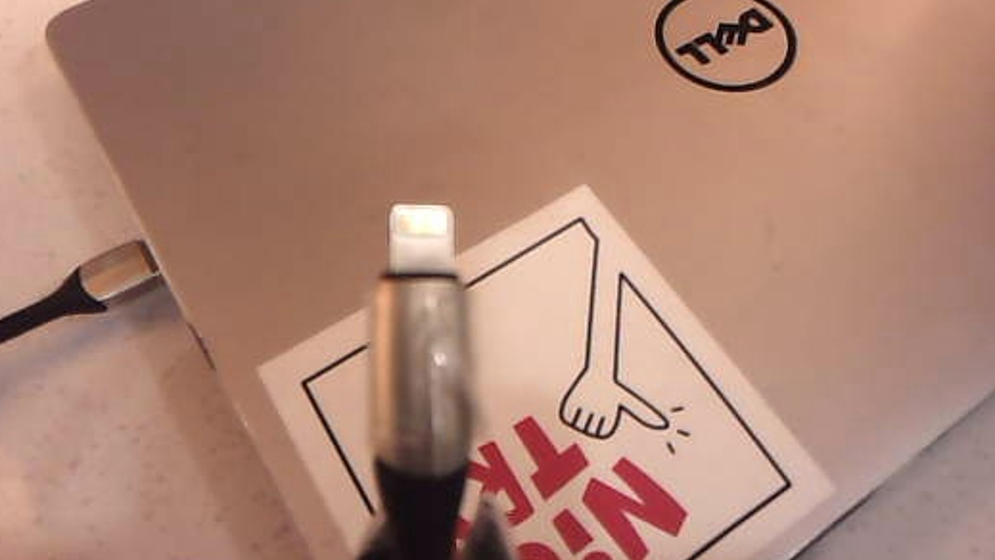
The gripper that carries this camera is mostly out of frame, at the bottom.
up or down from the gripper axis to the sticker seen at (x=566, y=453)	Down.
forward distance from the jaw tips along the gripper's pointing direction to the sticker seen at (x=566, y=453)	7.0 centimeters.
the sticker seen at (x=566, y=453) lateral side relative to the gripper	Right.
